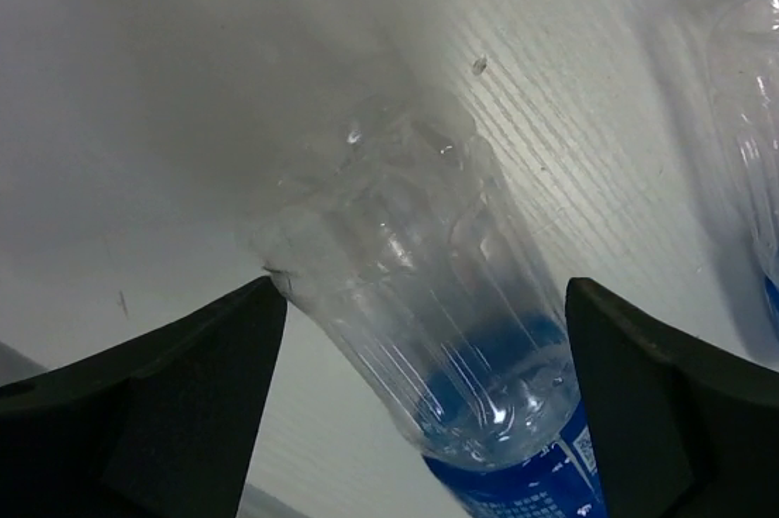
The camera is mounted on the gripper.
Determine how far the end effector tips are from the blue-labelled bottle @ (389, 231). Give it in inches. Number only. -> 1.4
